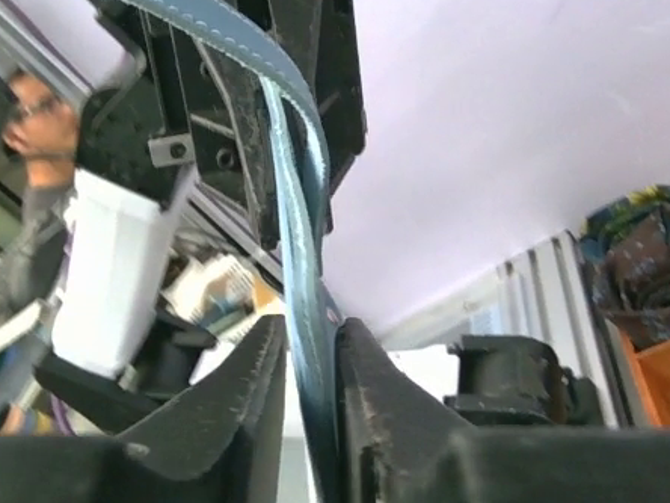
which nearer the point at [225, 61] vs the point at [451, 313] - The point at [225, 61].
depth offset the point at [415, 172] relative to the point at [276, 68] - 0.587 meters.
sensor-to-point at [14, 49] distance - 0.647 meters.
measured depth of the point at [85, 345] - 0.445 meters.
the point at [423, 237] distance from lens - 0.755 meters.
